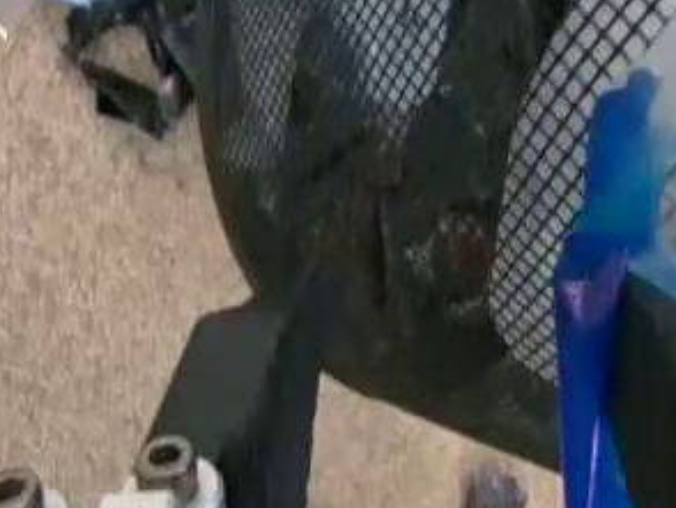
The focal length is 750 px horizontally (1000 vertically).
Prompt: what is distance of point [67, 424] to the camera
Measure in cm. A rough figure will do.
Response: 32 cm.

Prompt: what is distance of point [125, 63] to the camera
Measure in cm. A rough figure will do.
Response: 36 cm.

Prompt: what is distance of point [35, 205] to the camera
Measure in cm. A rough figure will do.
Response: 33 cm.

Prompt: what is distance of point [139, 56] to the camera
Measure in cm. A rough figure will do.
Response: 37 cm.

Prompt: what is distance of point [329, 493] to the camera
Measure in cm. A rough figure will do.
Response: 40 cm.

